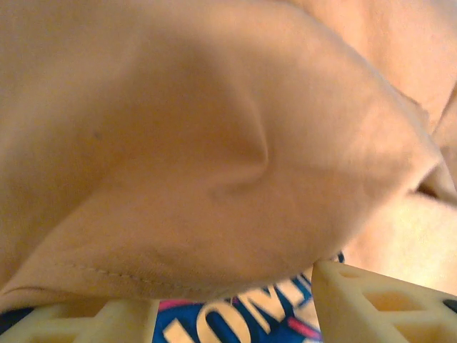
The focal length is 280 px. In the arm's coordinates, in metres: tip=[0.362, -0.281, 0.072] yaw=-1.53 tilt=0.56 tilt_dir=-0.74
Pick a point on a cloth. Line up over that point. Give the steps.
Cloth: at (197, 148)
Spot straight below the gripper: (236, 273)
Offset right in the picture: about -0.008 m
Offset up in the picture: about 0.042 m
Picture right, in the arm's axes = (cos(yaw), sin(yaw)) = (cos(-1.53), sin(-1.53)) = (0.041, -0.999)
Picture up, in the arm's axes = (-sin(yaw), cos(yaw)) = (0.999, 0.041)
Move = offset right * picture right + offset up * picture up = -0.008 * (0.041, -0.999) + 0.042 * (0.999, 0.041) = (0.042, 0.010) m
Goal = tip + move = (0.362, -0.281) + (0.042, 0.010) = (0.404, -0.271) m
Length of the move = sqrt(0.042^2 + 0.010^2) = 0.043 m
Lined up to begin with (within 0.02 m)? 0.043 >= 0.02, so no
